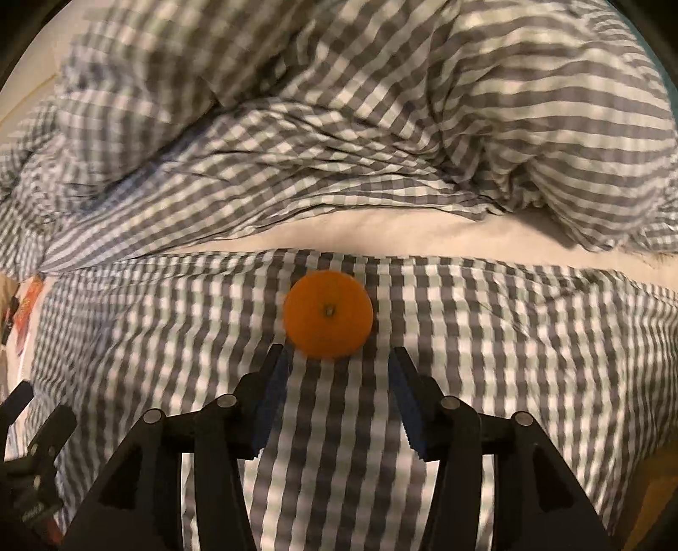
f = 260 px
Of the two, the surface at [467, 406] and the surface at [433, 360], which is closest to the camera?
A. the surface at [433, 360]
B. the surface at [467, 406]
B

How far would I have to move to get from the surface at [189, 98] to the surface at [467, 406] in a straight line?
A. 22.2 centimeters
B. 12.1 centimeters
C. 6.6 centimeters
A

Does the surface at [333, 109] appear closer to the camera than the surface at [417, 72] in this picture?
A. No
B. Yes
A

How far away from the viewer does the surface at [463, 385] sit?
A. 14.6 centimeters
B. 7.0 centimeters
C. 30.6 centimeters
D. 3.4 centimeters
A

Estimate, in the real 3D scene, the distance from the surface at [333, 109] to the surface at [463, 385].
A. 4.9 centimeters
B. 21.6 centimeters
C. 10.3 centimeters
B

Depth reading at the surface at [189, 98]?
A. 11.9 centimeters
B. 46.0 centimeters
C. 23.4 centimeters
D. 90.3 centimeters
A

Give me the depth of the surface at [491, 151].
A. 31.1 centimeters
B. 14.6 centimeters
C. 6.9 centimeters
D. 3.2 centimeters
B

